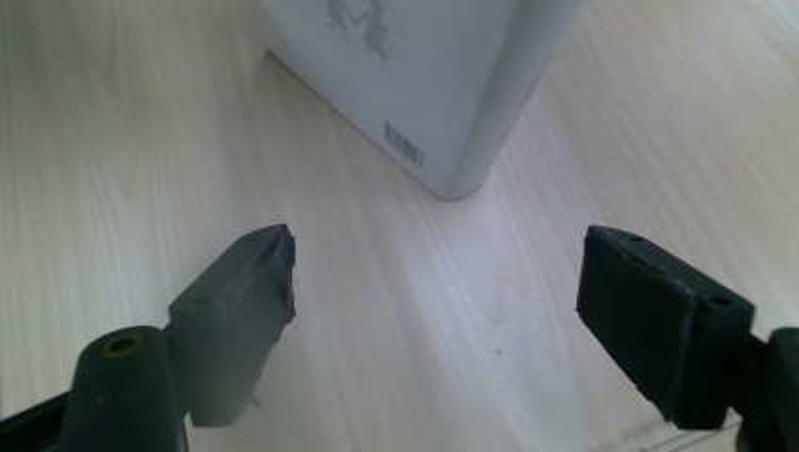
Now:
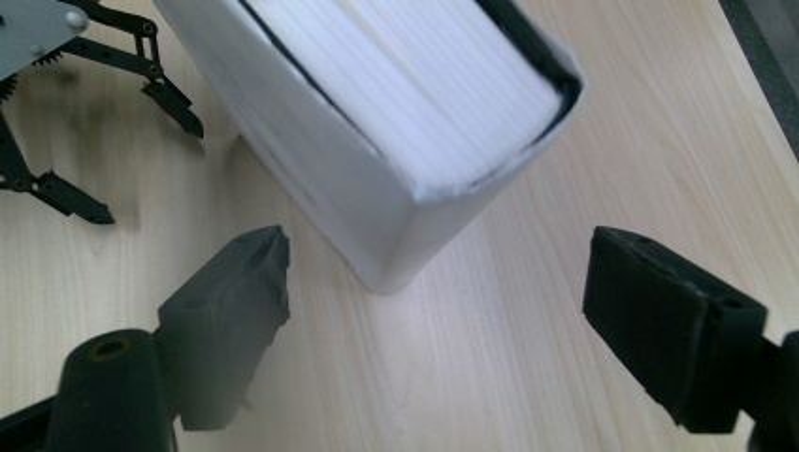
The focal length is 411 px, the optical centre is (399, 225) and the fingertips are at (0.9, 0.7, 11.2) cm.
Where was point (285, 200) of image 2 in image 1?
[326, 114]
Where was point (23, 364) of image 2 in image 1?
[59, 315]
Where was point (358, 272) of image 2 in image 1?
[421, 178]
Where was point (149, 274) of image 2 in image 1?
[186, 205]
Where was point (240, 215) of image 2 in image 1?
[278, 134]
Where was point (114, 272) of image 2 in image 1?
[146, 206]
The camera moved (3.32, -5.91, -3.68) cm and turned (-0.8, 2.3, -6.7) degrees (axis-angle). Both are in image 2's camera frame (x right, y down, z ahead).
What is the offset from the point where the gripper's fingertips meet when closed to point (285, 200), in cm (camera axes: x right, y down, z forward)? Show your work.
Same point in image 1: (326, 114)
Lens distortion: small
Corrected for the turn = (326, 114) rotated by (0.8, -2.3, 6.7) degrees = (323, 98)
Parallax in y = 98 - 200 = -102 px
Pixels from centre = 98 - 225 = -127 px
Depth = (focal length · move down - pixels from centre · move ahead) / parallax = (411 · (-5.91) - (-127) · (-3.68)) / (-102) = (-2429.01 - 467.36) / (-102) = -2896.37 / (-102) = 28.4 cm
Right of the camera = (x - centre x) · depth / focal length = (285 - 399) · 28.4 / 411 = -7.9 cm
Down from the camera = (y - centre y) · depth / focal length = (200 - 225) · 28.4 / 411 = -1.7 cm
Offset = (right, down, depth) - fingertips = (-7.9, -1.7, 28.4) - (0.9, 0.7, 11.2) = (-8.8, -2.4, 17.2) cm
Between the fingers? no
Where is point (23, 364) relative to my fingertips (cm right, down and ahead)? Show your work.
Same point in image 1: (59, 315)
Lens distortion: small
Corrected for the turn = (59, 315) rotated by (0.8, -2.3, 6.7) degrees = (23, 270)
Parallax in y = 270 - 364 = -94 px
Pixels from centre = 270 - 225 = 45 px
Depth = (focal length · move down - pixels from centre · move ahead) / parallax = (411 · (-5.91) - 45 · (-3.68)) / (-94) = (-2429.01 - (-165.6)) / (-94) = -2263.41 / (-94) = 24.1 cm
Right of the camera ≈ -22.2 cm
Down from the camera ≈ 8.2 cm
Offset = (right, down, depth) - fingertips = (-22.2, 8.2, 24.1) - (0.9, 0.7, 11.2) = (-23.1, 7.5, 12.9) cm
Between the fingers? no
